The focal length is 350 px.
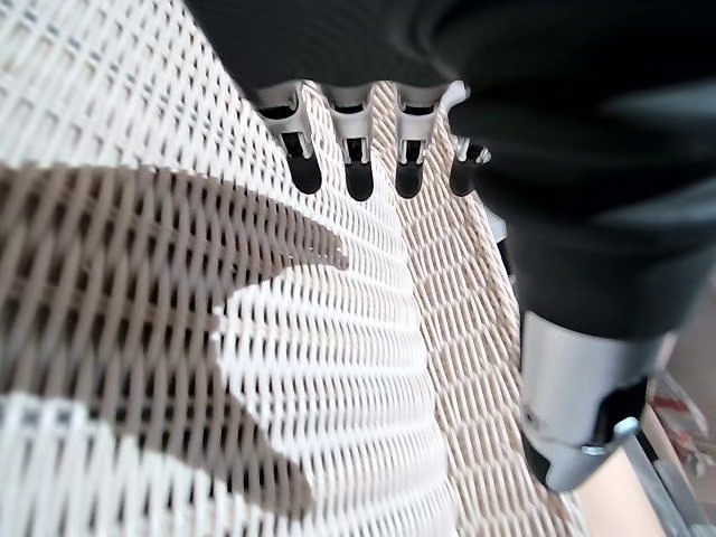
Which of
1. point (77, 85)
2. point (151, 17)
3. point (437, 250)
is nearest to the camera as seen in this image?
point (77, 85)

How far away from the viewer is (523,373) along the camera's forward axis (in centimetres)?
8.0

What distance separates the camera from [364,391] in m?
0.152

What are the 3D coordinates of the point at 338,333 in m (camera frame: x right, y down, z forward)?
(-0.012, 0.020, 0.152)

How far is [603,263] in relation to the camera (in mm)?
54

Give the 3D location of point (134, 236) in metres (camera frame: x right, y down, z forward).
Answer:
(-0.063, -0.014, 0.096)

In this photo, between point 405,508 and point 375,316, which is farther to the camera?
point 375,316

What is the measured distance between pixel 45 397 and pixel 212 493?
4.4cm

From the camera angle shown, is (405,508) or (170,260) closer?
(170,260)

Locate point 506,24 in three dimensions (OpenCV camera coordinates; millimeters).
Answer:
(18, -35, 46)

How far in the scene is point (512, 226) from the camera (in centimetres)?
6.1

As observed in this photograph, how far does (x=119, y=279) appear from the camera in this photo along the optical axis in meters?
0.089

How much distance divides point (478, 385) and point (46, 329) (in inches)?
7.43

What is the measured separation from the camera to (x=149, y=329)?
0.296 feet

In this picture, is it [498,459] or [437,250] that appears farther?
[437,250]

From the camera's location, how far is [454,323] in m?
0.218

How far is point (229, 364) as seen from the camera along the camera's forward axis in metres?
0.105

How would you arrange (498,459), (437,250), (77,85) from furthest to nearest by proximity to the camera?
(437,250) → (498,459) → (77,85)

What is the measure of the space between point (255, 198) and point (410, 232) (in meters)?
0.135

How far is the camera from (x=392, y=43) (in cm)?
6.1

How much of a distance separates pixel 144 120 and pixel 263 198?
4.7 centimetres

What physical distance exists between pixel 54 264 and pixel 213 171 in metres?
0.063

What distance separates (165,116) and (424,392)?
0.563 ft
